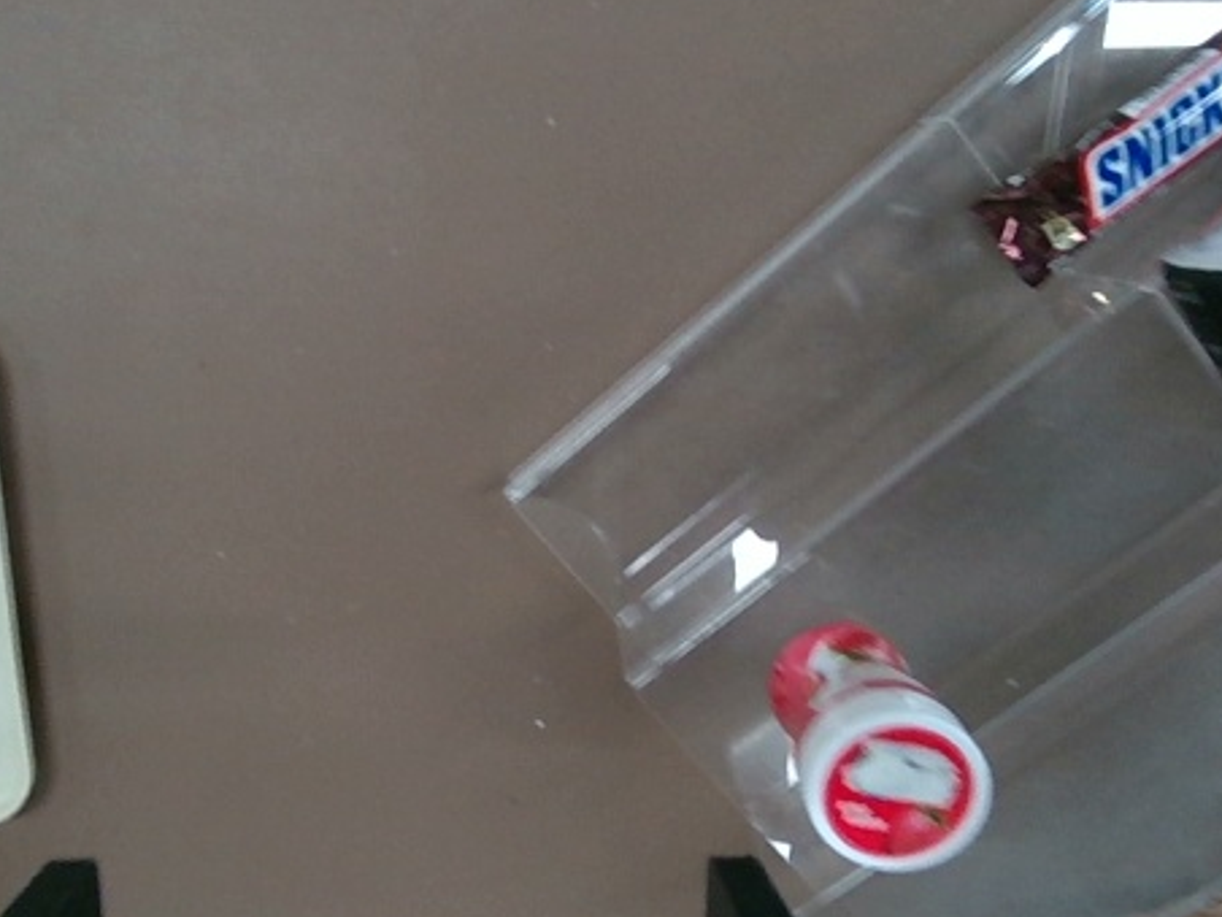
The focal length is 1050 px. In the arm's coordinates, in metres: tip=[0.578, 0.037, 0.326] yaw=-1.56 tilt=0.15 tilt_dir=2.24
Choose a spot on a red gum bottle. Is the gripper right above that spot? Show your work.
Red gum bottle: at (874, 747)
Where the gripper would land: (540, 468)
Gap right in the picture ~ 0.110 m
Gap up in the picture ~ -0.056 m
Picture right, in the arm's axes = (cos(yaw), sin(yaw)) = (cos(-1.56), sin(-1.56)) = (0.011, -1.000)
Picture up, in the arm's axes = (-sin(yaw), cos(yaw)) = (1.000, 0.011)
Move = gap right * picture right + gap up * picture up = 0.110 * (0.011, -1.000) + (-0.056) * (1.000, 0.011) = (-0.055, -0.111) m
New position = tip + move = (0.578, 0.037) + (-0.055, -0.111) = (0.523, -0.074) m
Distance to move = sqrt((-0.055)**2 + (-0.111)**2) = 0.124 m
Lined up (within 0.02 m)? 0.124 >= 0.02, so no
